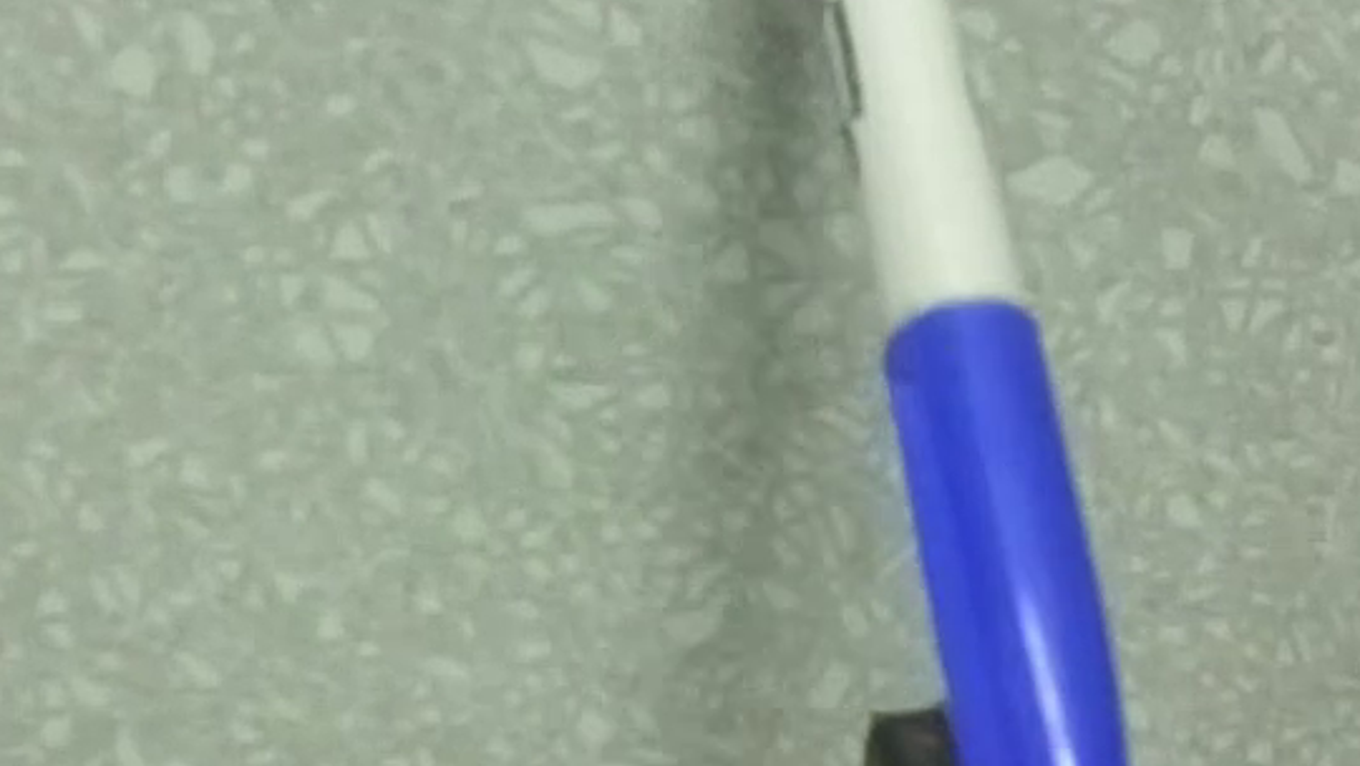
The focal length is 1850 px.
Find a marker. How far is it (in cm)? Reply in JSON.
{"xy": [996, 535], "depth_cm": 14.3}
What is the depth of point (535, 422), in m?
0.221
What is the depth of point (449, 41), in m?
0.207
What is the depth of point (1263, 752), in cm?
23.7
